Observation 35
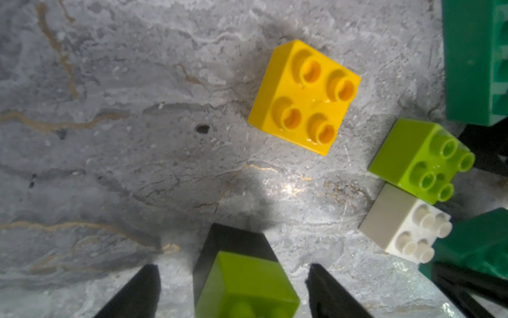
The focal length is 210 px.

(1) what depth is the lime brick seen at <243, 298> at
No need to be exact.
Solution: approx. 65 millimeters
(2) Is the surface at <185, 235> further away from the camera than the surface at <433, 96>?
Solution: no
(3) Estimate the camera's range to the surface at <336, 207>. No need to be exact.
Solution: approx. 128 millimeters
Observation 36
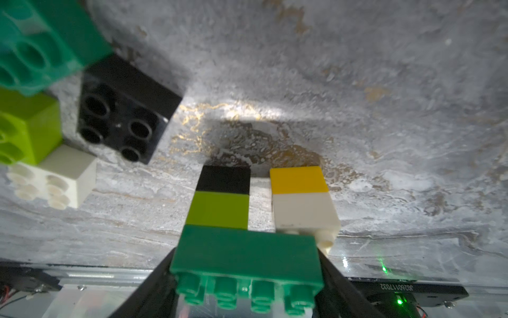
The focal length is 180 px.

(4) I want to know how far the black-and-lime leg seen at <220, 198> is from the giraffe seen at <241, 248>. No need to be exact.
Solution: approx. 27 millimeters
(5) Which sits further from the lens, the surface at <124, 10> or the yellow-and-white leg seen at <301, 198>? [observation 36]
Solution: the yellow-and-white leg seen at <301, 198>
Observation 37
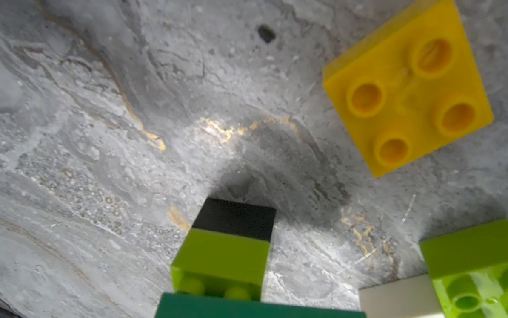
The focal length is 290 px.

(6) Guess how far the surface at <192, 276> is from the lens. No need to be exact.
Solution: approx. 87 millimeters
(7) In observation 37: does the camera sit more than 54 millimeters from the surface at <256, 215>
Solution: yes
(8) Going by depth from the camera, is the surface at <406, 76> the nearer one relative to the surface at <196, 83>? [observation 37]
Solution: yes
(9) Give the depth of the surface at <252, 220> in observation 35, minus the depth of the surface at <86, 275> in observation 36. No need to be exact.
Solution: -151 millimeters
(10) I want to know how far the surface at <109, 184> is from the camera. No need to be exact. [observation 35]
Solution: approx. 84 millimeters
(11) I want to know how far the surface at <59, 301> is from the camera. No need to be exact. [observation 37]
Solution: approx. 176 millimeters
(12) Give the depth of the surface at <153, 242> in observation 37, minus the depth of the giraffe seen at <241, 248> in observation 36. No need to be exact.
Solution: 56 millimeters
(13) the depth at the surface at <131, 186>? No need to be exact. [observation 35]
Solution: approx. 87 millimeters
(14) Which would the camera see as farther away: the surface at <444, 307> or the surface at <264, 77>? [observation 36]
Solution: the surface at <444, 307>
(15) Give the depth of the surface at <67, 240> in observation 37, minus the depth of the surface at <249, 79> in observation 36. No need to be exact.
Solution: 62 millimeters
